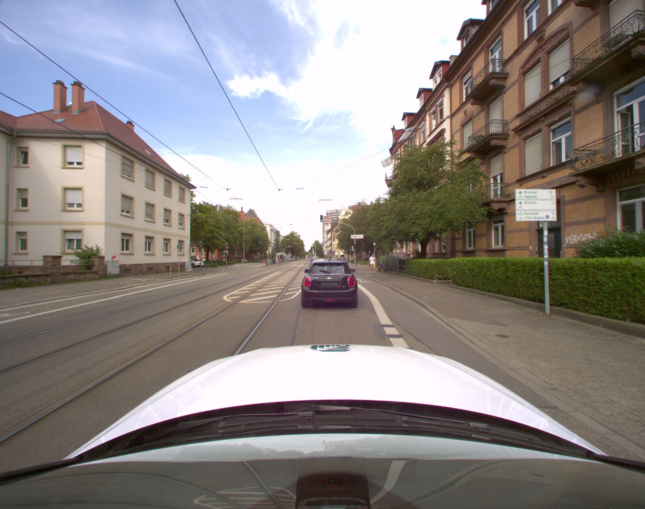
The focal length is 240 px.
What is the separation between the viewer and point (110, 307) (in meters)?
7.79

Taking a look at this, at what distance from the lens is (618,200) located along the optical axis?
1103 centimetres

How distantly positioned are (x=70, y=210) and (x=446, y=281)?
2522 centimetres

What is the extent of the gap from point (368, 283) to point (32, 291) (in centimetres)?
1668

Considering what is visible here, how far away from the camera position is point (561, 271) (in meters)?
5.49

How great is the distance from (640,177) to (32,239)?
107 ft

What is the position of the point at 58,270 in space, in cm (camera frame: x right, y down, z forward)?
(-1563, 99, 1404)

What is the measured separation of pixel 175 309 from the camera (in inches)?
294

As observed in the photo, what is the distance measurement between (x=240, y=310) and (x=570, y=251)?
45.5ft

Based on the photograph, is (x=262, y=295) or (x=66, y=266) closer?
(x=262, y=295)

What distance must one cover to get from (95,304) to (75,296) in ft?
12.4

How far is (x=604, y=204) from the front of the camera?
9368 millimetres

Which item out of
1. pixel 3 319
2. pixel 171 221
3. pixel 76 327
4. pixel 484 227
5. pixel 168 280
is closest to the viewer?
pixel 76 327

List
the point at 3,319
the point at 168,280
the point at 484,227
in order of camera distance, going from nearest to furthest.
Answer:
the point at 3,319, the point at 484,227, the point at 168,280

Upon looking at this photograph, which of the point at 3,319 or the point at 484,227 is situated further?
the point at 484,227

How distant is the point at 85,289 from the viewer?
490 inches

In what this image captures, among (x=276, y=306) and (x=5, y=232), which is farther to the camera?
(x=5, y=232)

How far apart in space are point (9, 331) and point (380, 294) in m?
10.1

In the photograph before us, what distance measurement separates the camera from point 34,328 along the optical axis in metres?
5.50

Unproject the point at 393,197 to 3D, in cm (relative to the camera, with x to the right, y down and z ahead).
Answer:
(387, -317, 1399)

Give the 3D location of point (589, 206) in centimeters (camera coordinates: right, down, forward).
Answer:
(1076, -188, 989)

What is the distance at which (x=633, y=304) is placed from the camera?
424cm

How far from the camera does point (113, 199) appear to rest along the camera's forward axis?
59.1 ft
